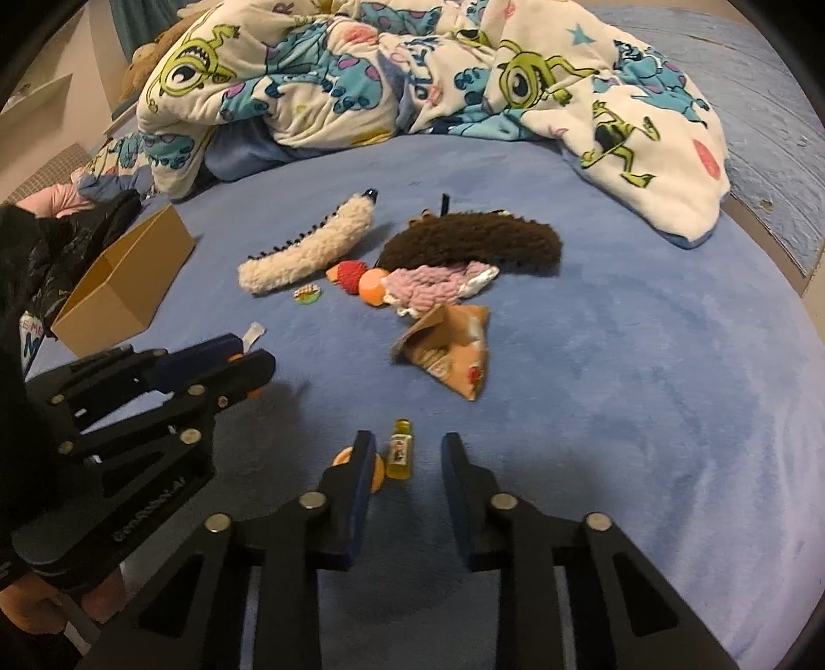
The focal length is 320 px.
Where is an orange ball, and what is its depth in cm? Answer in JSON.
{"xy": [370, 289], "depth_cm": 20.2}
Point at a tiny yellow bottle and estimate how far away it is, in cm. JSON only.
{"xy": [399, 459], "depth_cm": 13.6}
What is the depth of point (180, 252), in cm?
33.7
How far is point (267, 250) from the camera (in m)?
0.295
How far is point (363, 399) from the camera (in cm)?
16.9
